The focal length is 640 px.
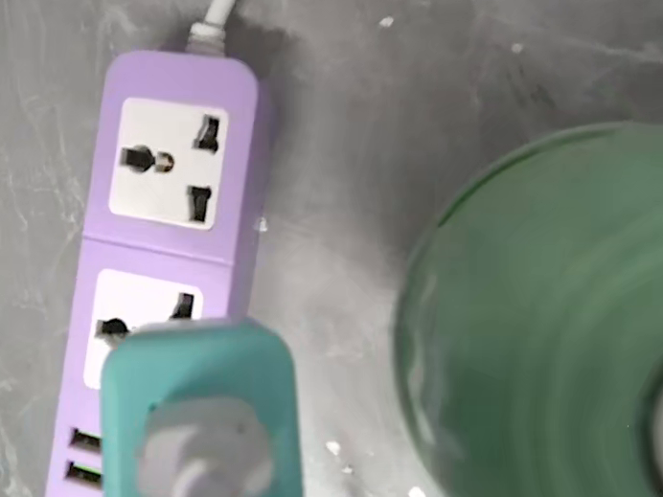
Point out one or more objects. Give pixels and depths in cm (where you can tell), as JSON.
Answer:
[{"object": "lilac plastic power strip", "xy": [164, 246], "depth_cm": 18.0}, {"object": "turquoise USB charger block", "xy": [201, 364]}]

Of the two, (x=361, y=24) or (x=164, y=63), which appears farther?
(x=361, y=24)

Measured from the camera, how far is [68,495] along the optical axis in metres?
0.19

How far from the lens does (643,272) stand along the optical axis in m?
0.10

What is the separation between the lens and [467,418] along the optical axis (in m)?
0.11

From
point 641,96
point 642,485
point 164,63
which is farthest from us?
point 641,96

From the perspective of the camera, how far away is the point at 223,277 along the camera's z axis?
18.0cm

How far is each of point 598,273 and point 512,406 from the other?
0.02 metres

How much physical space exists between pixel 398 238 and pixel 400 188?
1.5cm

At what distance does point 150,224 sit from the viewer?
0.591 feet

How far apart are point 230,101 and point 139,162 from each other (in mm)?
31

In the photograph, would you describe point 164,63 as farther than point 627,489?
Yes

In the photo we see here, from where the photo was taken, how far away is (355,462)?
0.21 meters

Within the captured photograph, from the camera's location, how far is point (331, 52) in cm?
21.0

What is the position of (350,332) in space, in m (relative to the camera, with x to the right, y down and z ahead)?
(0.004, 0.024, 0.213)

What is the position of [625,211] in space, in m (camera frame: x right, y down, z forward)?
(0.038, -0.005, 0.098)

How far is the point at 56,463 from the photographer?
189mm

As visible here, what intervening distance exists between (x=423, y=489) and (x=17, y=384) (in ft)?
0.46
